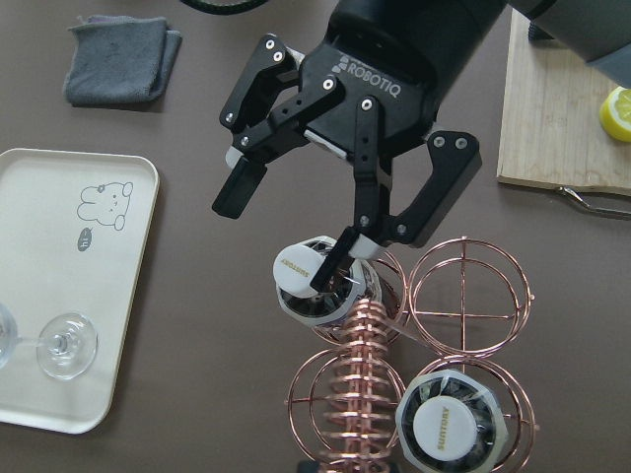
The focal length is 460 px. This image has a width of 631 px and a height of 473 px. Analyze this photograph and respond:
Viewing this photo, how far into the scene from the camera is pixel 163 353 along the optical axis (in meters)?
0.485

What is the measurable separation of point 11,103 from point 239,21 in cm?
31.5

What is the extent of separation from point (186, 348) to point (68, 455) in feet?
0.525

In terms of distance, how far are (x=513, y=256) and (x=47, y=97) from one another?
59.5cm

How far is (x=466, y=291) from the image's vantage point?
467 mm

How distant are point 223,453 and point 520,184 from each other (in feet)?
1.346

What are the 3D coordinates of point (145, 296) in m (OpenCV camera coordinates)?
(-0.187, 0.063, 0.503)

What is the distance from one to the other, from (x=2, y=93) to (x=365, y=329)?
0.582m

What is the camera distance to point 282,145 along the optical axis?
249 millimetres

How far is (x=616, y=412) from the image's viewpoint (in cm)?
42.2

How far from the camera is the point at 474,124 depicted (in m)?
0.512

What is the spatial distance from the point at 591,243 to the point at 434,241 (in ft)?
0.510

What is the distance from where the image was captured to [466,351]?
0.440 metres

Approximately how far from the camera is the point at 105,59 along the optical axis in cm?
58.2

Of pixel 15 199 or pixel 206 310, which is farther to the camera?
pixel 15 199

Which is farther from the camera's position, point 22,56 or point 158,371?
point 22,56

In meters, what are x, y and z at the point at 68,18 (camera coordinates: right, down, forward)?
(-0.336, -0.300, 0.619)

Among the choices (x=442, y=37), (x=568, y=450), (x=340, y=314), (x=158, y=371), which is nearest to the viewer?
(x=442, y=37)

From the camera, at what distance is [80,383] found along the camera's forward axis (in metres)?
0.484

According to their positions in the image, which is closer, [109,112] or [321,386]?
[321,386]

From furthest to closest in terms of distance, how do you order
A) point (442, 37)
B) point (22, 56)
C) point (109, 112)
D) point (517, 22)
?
1. point (22, 56)
2. point (109, 112)
3. point (517, 22)
4. point (442, 37)

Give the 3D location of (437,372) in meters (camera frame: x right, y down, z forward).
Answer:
(0.088, 0.097, 0.333)

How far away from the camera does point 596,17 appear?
22.4 centimetres
